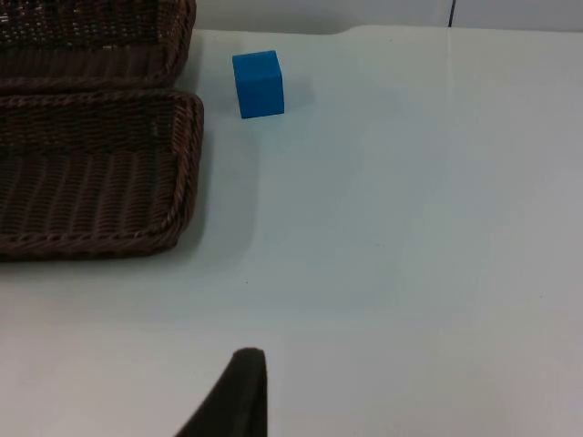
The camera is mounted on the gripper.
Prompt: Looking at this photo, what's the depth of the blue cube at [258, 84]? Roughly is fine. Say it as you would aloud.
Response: Five hundred eighty-four millimetres

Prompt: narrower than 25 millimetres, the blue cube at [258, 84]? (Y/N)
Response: N

